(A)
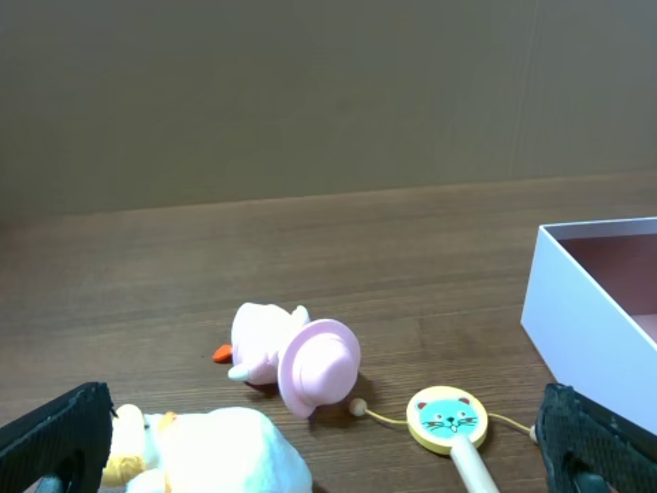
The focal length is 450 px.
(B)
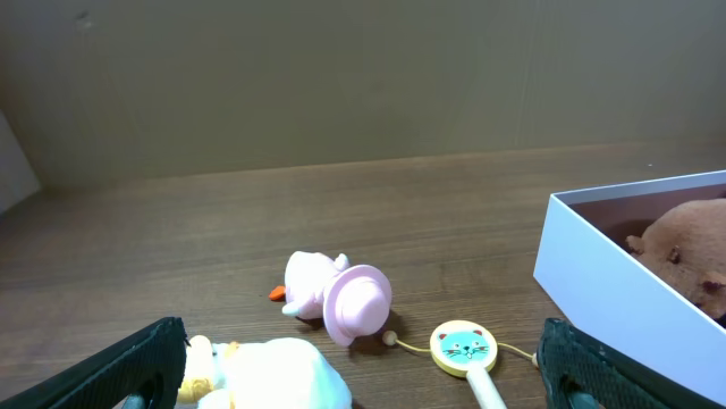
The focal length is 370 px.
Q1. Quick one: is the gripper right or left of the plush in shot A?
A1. Right.

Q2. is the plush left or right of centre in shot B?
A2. Right.

